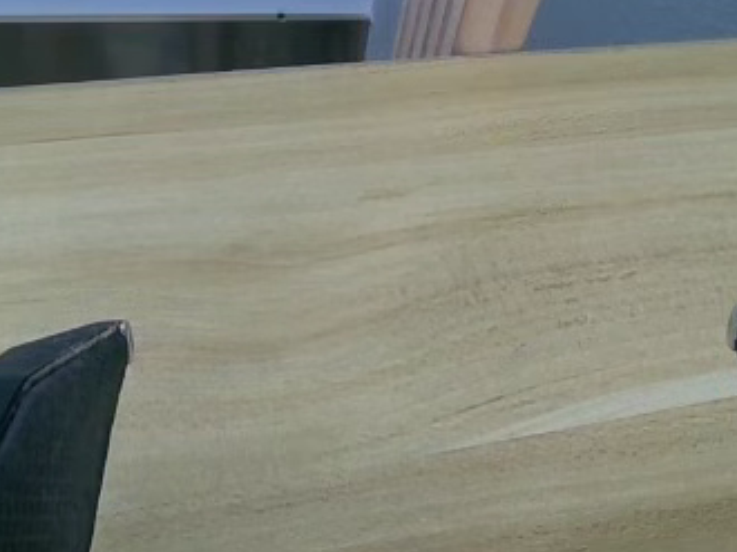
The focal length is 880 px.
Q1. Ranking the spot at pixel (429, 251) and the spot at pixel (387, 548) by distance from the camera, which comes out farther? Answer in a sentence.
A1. As for the spot at pixel (429, 251) and the spot at pixel (387, 548), the farther away is the spot at pixel (429, 251).

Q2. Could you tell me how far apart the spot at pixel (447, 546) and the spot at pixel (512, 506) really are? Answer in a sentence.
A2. Measured in 3D, the distance from the spot at pixel (447, 546) to the spot at pixel (512, 506) is 0.013 m.

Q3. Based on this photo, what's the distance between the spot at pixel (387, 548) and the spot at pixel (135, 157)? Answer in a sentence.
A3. Between the spot at pixel (387, 548) and the spot at pixel (135, 157), the distance is 0.091 m.

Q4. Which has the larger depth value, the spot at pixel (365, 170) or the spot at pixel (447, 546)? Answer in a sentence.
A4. Between the spot at pixel (365, 170) and the spot at pixel (447, 546), the object deeper in the scene is the spot at pixel (365, 170).

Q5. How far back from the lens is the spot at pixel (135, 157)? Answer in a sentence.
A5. Looking through the camera, the spot at pixel (135, 157) is about 0.174 m away.

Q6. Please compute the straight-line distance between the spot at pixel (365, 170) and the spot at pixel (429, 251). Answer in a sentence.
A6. Between the spot at pixel (365, 170) and the spot at pixel (429, 251), the distance is 0.023 m.

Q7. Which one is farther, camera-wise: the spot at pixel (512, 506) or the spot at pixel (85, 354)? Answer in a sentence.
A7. Depth comparison of the spot at pixel (512, 506) and the spot at pixel (85, 354): the farther is the spot at pixel (512, 506).

